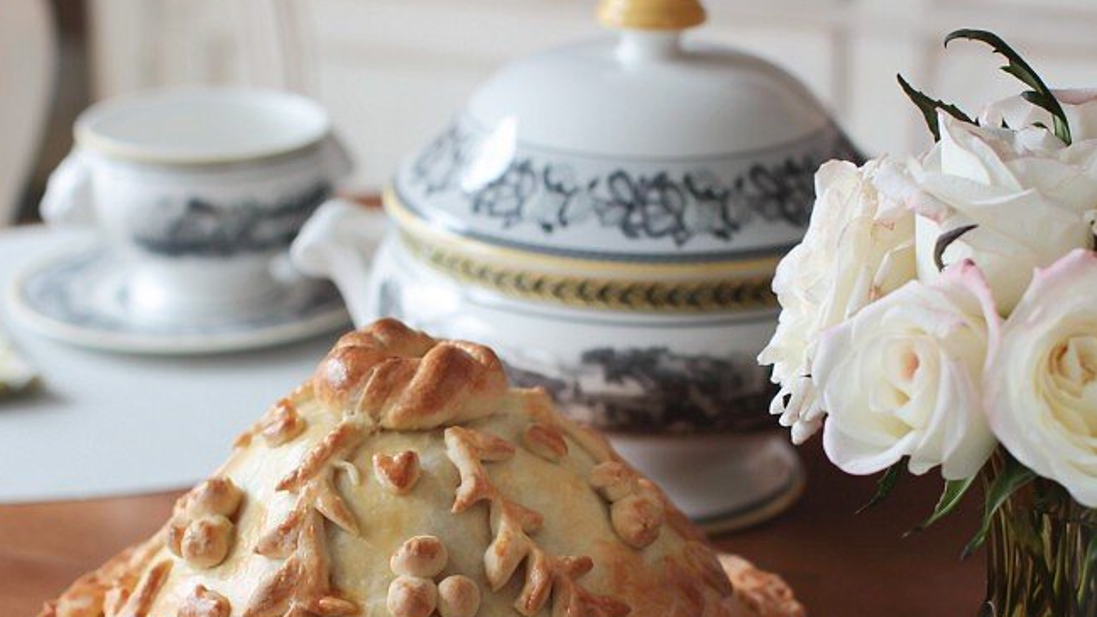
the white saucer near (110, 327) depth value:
1.6 metres
